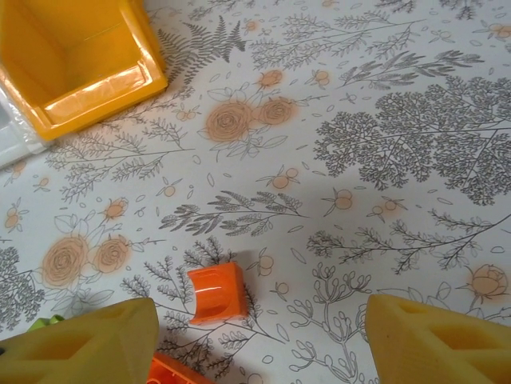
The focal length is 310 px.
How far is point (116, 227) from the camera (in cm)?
24.6
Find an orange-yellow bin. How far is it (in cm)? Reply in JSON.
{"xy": [81, 60], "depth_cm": 35.4}
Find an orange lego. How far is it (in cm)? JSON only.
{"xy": [219, 286], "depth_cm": 18.9}
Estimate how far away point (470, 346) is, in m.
0.070
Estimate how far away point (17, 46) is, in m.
0.282
